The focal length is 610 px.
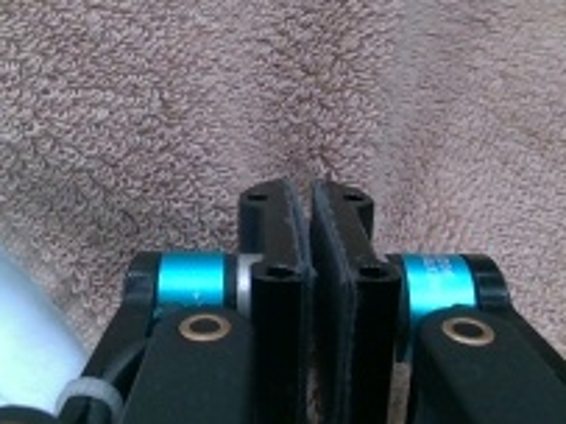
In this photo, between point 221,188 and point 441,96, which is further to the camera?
point 441,96

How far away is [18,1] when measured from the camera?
4.96 inches

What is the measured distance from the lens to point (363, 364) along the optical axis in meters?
0.080

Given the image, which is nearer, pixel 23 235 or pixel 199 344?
pixel 199 344

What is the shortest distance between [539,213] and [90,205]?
0.085m

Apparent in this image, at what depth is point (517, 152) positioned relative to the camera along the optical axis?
0.431 feet

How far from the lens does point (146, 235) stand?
10.5 cm

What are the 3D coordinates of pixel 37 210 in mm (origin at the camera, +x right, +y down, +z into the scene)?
(-42, 0, 101)

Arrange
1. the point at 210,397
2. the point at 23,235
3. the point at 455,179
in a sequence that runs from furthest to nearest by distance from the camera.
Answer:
1. the point at 455,179
2. the point at 23,235
3. the point at 210,397

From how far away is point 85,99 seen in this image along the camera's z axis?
0.377 ft

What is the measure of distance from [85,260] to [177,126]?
3.3 centimetres

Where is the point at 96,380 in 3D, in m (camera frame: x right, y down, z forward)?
(-0.021, 0.019, 0.067)

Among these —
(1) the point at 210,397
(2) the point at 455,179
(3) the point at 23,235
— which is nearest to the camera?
(1) the point at 210,397

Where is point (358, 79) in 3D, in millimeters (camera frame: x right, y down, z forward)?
(16, -28, 130)

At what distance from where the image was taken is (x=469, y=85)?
14.1cm

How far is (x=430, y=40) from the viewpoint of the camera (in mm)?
145

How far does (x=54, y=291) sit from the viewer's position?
0.099 meters

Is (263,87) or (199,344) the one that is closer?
(199,344)

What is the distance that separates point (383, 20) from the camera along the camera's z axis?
141 mm

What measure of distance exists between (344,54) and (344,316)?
2.86 inches

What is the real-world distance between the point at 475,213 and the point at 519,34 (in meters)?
0.062

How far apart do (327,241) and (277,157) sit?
0.112ft

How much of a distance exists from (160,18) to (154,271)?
2.83 inches
